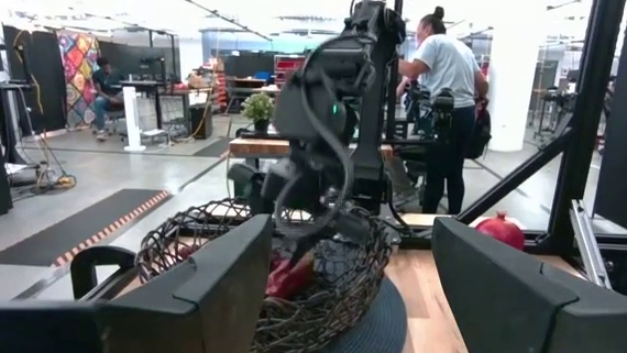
Estimate the distance between the camera and point (220, 191). Use feet.

Approximately 11.6 feet.

How far is it from point (111, 18) over to point (376, 153), in feet?

Approximately 20.4 feet.

Is point (376, 153) nearer than 0.89 feet to the camera or not? True or false?

False.

How far is point (444, 220) from where the picture was taken, in feet?

Approximately 0.3 feet.

